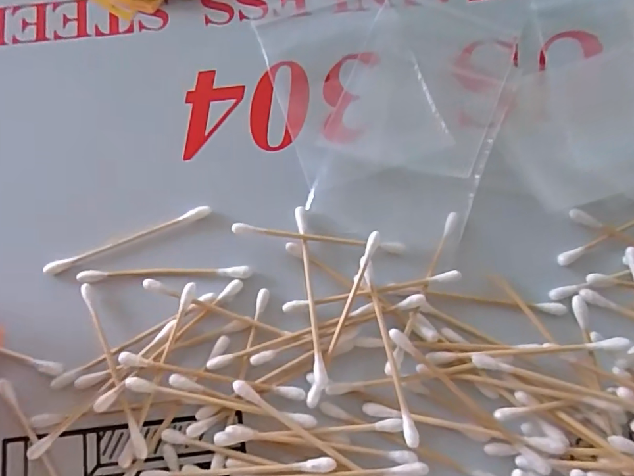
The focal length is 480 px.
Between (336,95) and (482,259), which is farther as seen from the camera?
(336,95)

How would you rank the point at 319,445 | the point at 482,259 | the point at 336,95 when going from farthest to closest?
the point at 336,95 → the point at 482,259 → the point at 319,445

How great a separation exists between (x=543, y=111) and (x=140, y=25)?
19.5cm

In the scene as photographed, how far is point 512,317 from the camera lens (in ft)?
0.649

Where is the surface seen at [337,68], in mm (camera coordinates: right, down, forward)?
(10, -80, 228)

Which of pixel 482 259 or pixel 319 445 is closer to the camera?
pixel 319 445

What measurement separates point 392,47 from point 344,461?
17.9cm

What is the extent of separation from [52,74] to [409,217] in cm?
18.5

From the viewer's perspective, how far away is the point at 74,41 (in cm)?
23.3

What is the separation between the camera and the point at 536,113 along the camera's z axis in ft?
0.717

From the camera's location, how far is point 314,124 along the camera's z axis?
218mm

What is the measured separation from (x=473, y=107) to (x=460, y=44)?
3.5 cm

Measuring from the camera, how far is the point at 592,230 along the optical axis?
20.3cm

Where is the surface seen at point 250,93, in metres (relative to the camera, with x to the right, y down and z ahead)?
(-0.031, -0.067, 0.226)

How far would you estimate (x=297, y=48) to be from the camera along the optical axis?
0.755ft

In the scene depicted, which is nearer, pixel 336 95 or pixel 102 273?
pixel 102 273

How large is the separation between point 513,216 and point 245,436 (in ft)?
0.459

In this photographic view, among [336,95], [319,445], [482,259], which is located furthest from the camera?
[336,95]

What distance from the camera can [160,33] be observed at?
0.235 meters

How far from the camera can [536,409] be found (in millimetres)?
177

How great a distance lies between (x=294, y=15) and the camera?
23.5 centimetres

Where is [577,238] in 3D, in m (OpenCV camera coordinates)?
(0.109, 0.000, 0.203)

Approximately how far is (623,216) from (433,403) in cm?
11.1
